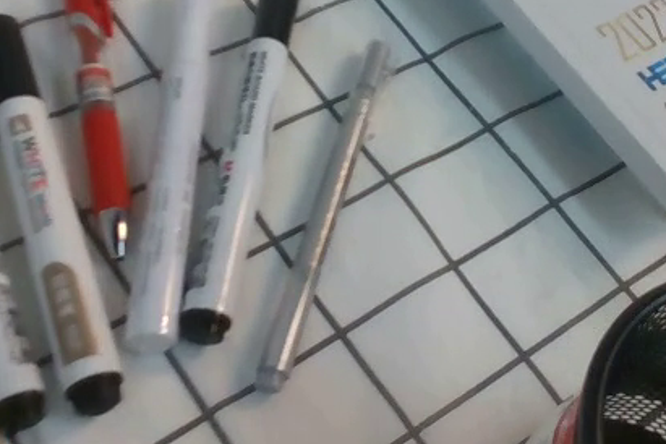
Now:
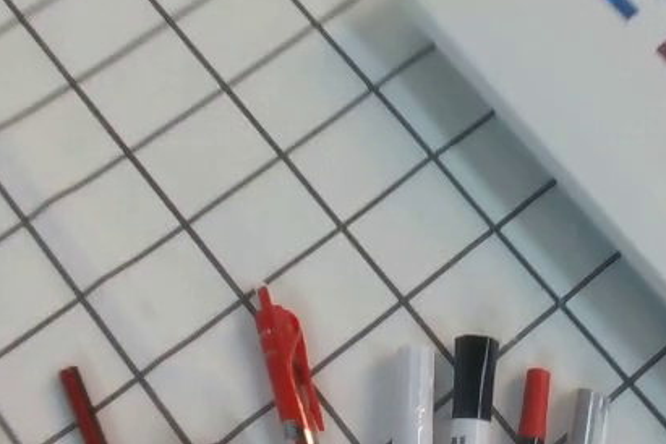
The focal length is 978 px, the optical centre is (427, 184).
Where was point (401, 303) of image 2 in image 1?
out of view
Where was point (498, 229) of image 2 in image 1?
out of view
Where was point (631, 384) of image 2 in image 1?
[428, 60]
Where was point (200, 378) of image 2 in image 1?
out of view
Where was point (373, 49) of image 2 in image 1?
out of view
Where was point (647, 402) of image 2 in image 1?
[442, 75]
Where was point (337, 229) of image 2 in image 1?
out of view
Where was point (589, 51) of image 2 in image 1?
out of view
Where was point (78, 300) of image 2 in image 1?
out of view
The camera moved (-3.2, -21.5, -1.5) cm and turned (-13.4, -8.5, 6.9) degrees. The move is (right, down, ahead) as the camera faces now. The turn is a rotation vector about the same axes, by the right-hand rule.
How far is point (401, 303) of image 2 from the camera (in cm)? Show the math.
Match in image 1: out of view, so can't triangulate
Depth by eye ≈ 38.1 cm
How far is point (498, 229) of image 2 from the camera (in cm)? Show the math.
Match in image 1: out of view, so can't triangulate
Depth by eye ≈ 39.3 cm
